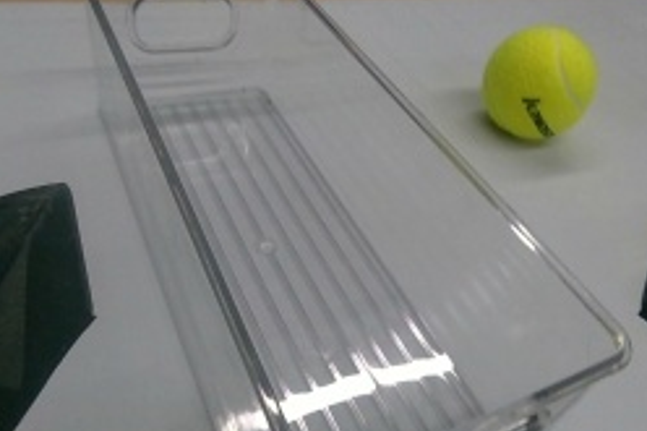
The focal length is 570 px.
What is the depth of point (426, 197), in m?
0.217
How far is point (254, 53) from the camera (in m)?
0.315
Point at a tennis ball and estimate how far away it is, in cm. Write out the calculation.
Position in the image: (538, 71)
Opposite edges: (483, 83), (596, 83)
Size in pixels = 596 - 483 = 113 px
Real size ≈ 6.3 cm
Depth = focal length * real size / size in pixels = 570 * 6.3 / 113 = 31.8 cm
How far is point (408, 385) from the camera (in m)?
0.211
